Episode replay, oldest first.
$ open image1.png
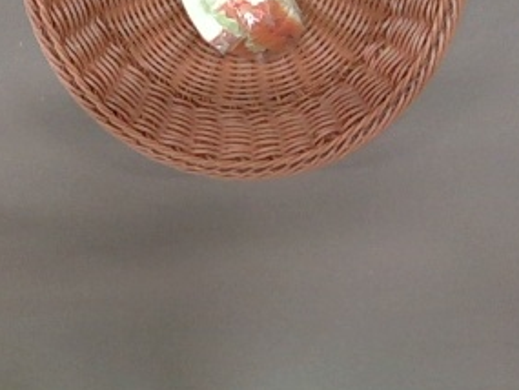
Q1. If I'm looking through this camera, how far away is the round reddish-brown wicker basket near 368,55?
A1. 50.9 cm

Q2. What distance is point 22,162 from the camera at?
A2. 56.4 cm

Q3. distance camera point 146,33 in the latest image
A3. 51.3 cm

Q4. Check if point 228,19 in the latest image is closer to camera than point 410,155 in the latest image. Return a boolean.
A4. true

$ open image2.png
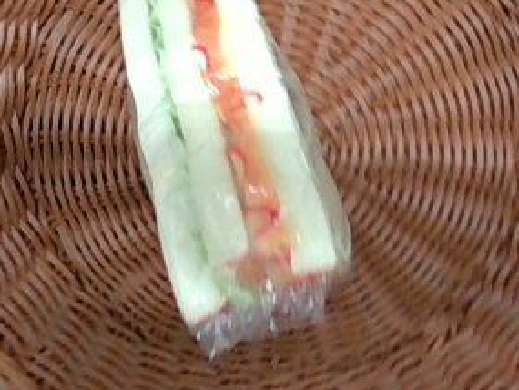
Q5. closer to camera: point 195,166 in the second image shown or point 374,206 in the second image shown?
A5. point 195,166 in the second image shown

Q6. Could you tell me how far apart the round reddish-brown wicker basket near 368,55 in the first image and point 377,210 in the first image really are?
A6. 13.2 cm

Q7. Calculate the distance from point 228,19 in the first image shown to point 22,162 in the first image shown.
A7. 25.4 cm

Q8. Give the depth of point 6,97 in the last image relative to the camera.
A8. 29.5 cm

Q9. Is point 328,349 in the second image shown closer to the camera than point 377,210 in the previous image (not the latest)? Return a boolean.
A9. true

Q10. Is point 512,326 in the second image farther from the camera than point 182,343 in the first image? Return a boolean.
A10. false

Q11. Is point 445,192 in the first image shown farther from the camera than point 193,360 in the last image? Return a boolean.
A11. true

